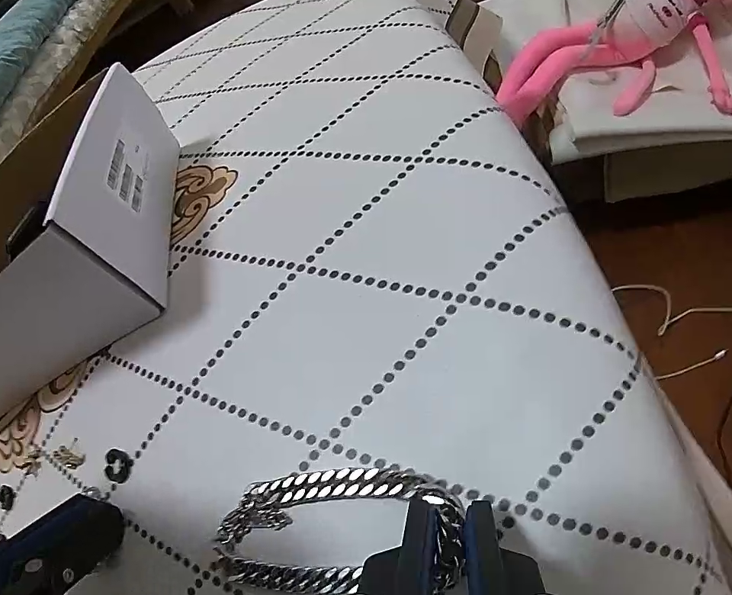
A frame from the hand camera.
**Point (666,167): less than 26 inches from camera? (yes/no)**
Yes.

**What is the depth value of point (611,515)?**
The picture puts point (611,515) at a depth of 4.0 inches.

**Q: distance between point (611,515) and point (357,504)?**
The actual distance between point (611,515) and point (357,504) is close to 2.9 inches.

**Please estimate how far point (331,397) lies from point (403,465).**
distance from point (331,397) to point (403,465) is roughly 1.3 inches

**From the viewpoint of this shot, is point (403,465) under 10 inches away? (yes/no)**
Yes.

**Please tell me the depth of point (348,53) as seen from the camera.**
The camera sees point (348,53) at a depth of 9.6 inches.

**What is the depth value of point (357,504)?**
The z-distance from the camera to point (357,504) is 5.0 inches.

